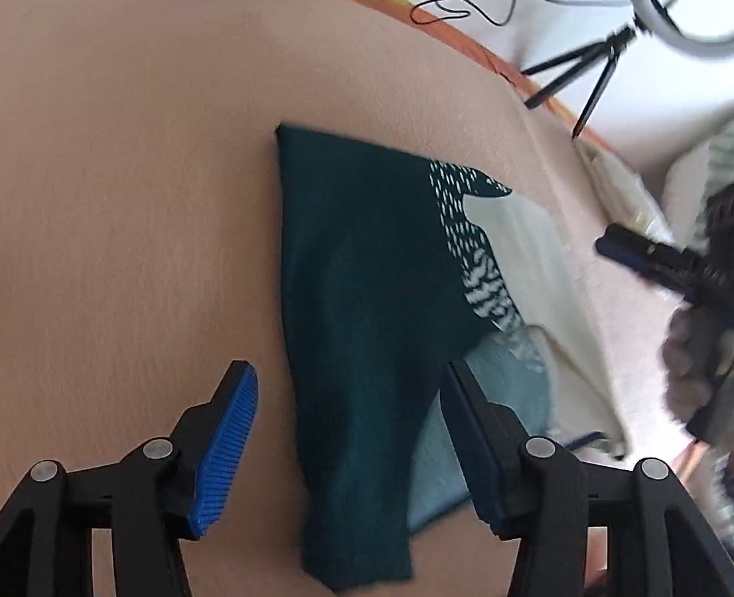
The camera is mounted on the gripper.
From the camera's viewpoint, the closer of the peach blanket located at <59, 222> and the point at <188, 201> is the peach blanket located at <59, 222>.
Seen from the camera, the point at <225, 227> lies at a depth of 17.0 centimeters.
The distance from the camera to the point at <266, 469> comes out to 14.1 centimeters.
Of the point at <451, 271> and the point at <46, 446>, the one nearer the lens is the point at <46, 446>.
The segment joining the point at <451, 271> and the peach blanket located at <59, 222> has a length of 19.2 centimeters.
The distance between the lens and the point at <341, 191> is 20.6 centimeters.
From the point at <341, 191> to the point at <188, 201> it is 7.8 centimeters.
